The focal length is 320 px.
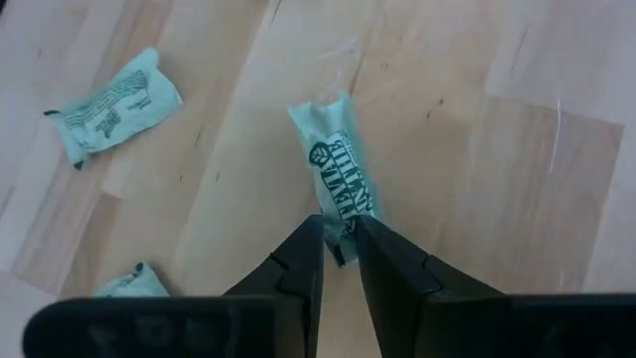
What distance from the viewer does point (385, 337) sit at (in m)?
0.08

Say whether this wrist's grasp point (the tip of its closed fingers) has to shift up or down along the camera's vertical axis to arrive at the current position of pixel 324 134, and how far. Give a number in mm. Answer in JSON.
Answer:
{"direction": "up", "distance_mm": 33}

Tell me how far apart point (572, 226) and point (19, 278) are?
0.688 feet

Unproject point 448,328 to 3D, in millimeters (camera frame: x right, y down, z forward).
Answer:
(22, 25, 52)

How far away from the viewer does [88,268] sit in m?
0.13

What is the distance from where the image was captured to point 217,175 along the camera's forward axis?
0.409 ft

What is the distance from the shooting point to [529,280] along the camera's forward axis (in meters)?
0.10

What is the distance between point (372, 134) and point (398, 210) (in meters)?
0.03

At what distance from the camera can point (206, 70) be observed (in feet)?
0.44

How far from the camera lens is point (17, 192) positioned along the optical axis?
143 millimetres

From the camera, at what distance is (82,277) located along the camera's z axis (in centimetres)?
12.9

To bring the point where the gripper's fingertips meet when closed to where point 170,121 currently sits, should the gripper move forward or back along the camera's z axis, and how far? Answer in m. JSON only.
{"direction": "forward", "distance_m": 0.024}

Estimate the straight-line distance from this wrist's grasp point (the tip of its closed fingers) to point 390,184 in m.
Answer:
0.02

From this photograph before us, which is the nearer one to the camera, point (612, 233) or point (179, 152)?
point (612, 233)

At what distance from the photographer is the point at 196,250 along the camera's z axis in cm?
12.2

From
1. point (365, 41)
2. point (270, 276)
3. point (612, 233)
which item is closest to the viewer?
point (270, 276)

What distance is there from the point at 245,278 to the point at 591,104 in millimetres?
118

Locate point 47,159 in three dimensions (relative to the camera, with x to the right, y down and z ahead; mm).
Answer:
(-120, -8, 142)

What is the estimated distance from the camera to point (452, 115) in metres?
0.11

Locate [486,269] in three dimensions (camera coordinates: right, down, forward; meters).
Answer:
(0.054, 0.029, 0.102)

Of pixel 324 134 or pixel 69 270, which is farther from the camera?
pixel 69 270

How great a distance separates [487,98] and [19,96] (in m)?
0.20

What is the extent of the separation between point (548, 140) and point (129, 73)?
15.8cm

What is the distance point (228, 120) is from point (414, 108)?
7.1cm

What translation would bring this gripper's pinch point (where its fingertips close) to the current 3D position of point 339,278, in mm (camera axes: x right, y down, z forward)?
(-3, 16, 1)

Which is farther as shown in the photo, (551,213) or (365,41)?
(365,41)

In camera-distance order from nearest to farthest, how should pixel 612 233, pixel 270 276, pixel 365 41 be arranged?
pixel 270 276, pixel 612 233, pixel 365 41
